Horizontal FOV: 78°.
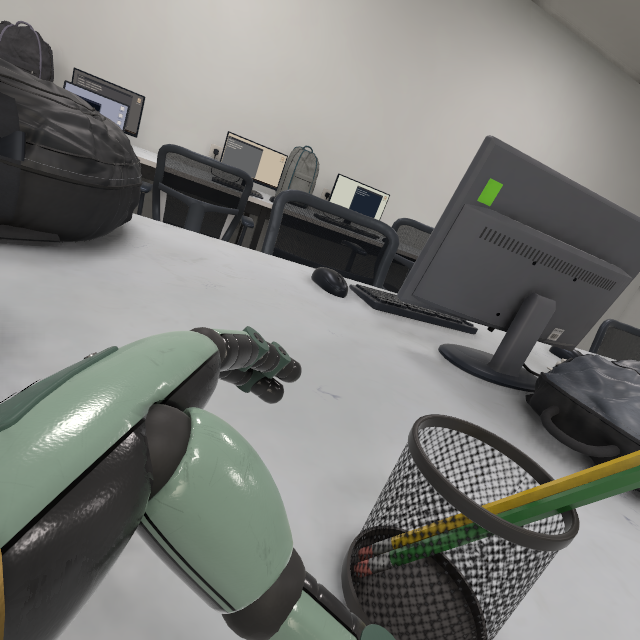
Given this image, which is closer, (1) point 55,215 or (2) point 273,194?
(1) point 55,215

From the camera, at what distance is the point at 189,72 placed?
8.284 feet

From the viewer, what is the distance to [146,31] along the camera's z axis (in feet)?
7.824

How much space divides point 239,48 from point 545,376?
9.257 ft

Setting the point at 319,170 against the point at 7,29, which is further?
the point at 319,170

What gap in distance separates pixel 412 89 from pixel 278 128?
1053 millimetres

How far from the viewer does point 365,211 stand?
2.876 metres

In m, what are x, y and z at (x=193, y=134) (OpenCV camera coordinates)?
(-0.853, -1.251, 2.670)

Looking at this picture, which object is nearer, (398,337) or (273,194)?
(398,337)

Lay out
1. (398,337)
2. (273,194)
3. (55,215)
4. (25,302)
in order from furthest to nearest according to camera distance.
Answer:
(273,194)
(398,337)
(55,215)
(25,302)

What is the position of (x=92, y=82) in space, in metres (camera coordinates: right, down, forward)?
(-1.237, -1.292, 2.152)

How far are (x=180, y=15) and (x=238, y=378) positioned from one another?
118.76 inches

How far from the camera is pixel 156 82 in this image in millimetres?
2499

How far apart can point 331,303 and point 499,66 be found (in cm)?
328.7

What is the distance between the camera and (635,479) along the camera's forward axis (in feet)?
0.554

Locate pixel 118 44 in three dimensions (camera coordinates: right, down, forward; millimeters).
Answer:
(-1209, -1652, 2374)

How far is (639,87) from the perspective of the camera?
11.324ft

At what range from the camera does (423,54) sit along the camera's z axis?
2.863m

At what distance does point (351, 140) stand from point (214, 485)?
10.551 ft

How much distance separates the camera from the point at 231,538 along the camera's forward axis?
72mm

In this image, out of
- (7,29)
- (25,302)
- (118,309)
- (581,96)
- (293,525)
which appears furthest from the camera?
(581,96)

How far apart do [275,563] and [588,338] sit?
5.488m

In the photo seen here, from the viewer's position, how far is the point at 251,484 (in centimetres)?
7.7
